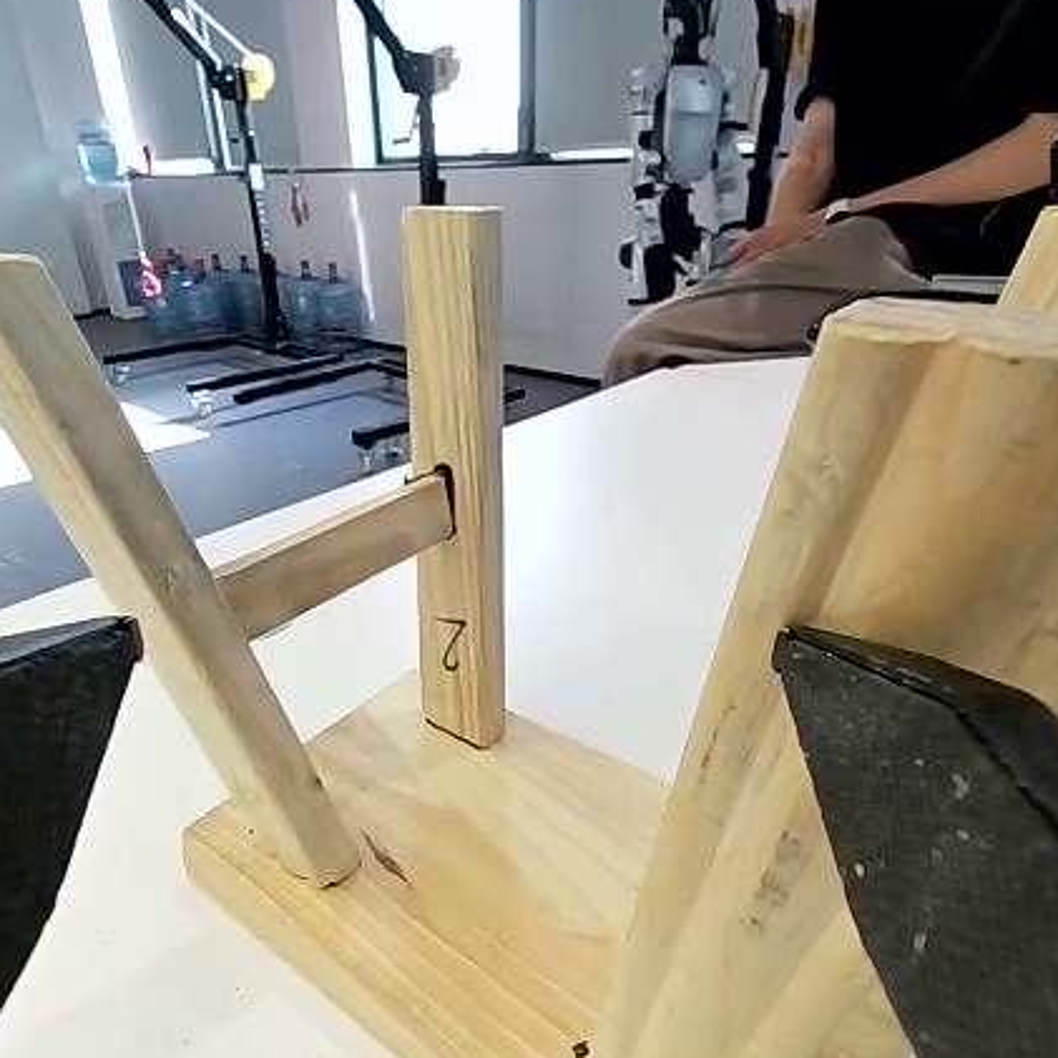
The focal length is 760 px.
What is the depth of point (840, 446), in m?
0.092
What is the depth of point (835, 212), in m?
1.022
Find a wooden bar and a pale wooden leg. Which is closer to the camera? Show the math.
Wooden bar: at (295, 574), depth ≈ 21.3 cm
Pale wooden leg: at (1011, 513), depth ≈ 7.8 cm
Compare the depths: 7.8 < 21.3
Answer: pale wooden leg
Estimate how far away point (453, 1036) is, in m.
0.205
